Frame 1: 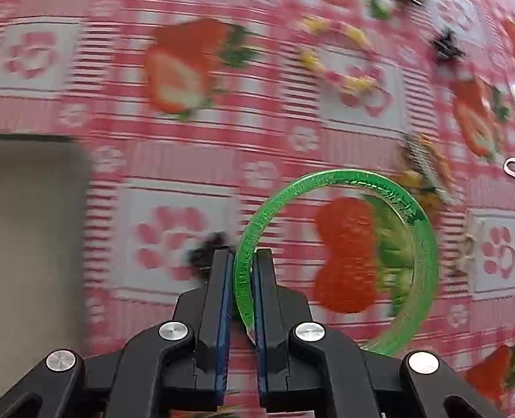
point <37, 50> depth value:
8.4 inches
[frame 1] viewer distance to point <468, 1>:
12.3 inches
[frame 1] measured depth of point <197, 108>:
9.0 inches
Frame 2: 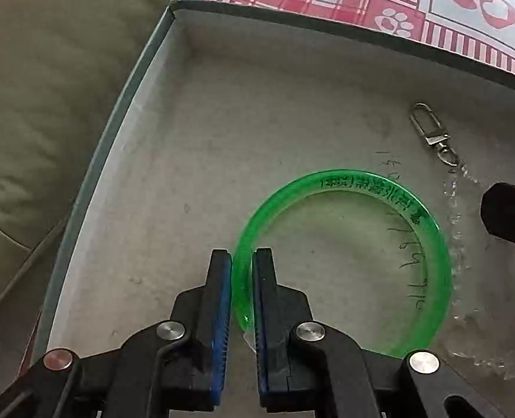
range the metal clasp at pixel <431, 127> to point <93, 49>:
11.4 inches
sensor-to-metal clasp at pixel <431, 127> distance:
5.2 inches
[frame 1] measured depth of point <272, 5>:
10.1 inches
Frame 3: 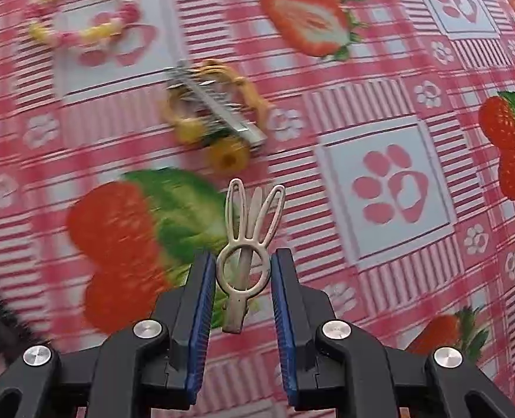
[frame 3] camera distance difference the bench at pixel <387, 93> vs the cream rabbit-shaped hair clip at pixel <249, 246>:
2.7 inches
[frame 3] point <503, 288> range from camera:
7.5 inches
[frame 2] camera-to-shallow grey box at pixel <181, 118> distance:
5.7 inches
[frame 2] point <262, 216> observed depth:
4.9 inches
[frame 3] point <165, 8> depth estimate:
7.3 inches
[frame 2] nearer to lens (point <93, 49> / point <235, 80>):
point <235, 80>
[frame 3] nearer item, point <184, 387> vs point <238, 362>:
point <184, 387>
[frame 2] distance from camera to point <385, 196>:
5.0 inches
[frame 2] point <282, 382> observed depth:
2.8 inches
